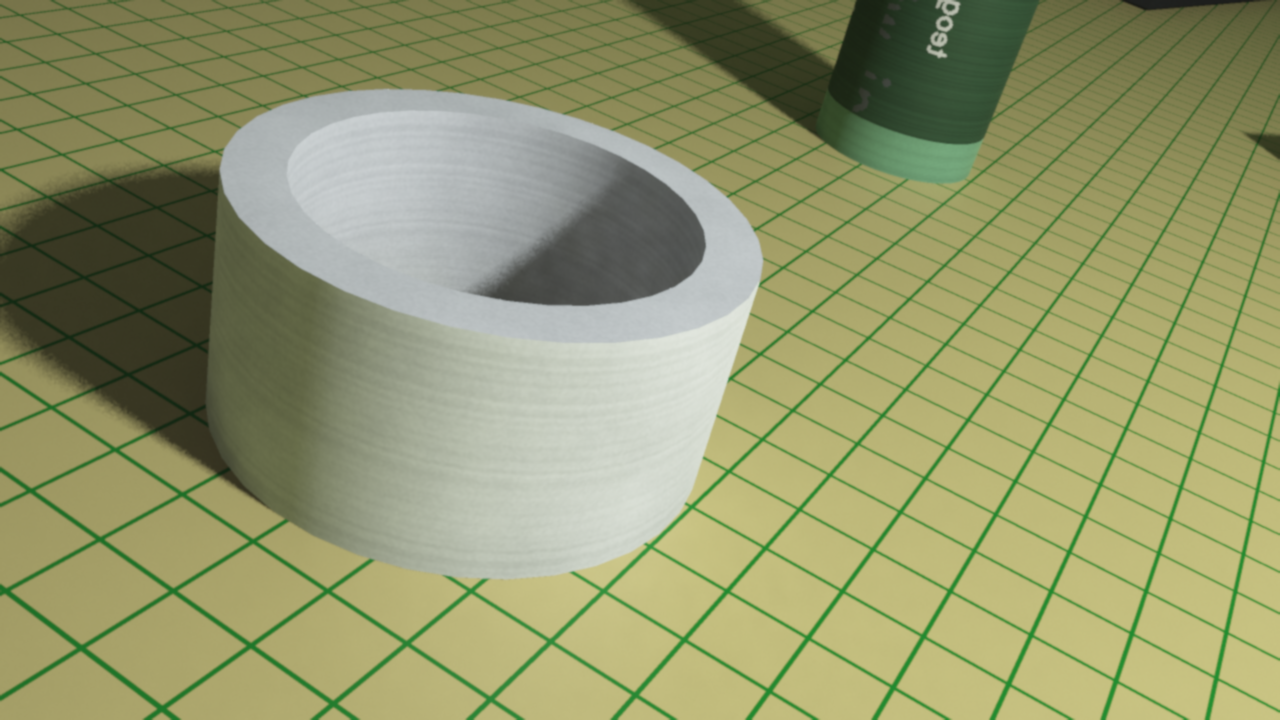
(1) What depth would a depth sensor at the camera report for the point at x=425, y=413?
Solution: 0.187 meters
(2) What depth would a depth sensor at the camera report for the point at x=15, y=289?
Solution: 0.245 meters
(3) What depth would a depth sensor at the camera report for the point at x=972, y=659?
Solution: 0.218 meters
(4) What depth would a depth sensor at the camera report for the point at x=434, y=116?
Solution: 0.248 meters
